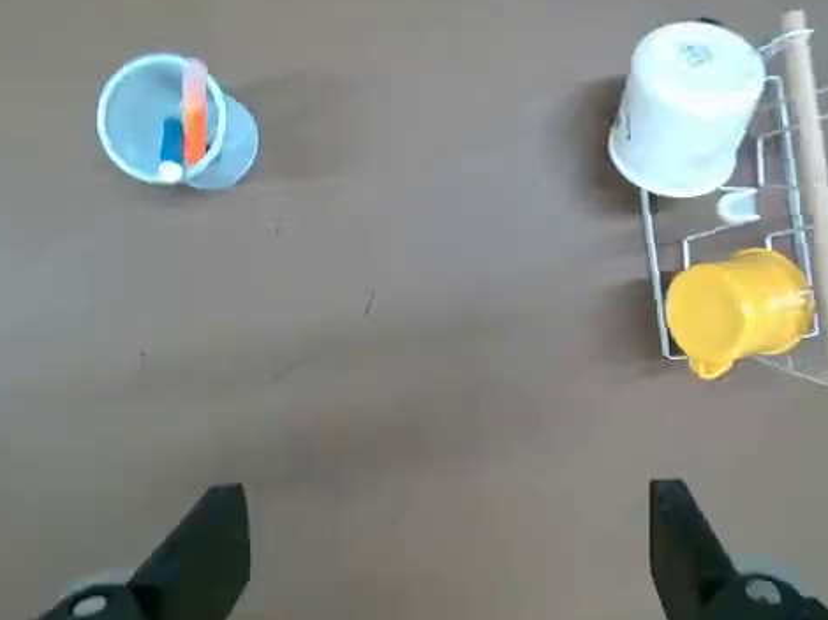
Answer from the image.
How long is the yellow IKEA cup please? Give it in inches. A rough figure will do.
Looks like 4 inches.
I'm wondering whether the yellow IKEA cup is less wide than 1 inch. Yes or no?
No.
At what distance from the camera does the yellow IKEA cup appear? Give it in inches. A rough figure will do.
Somewhere near 17 inches.
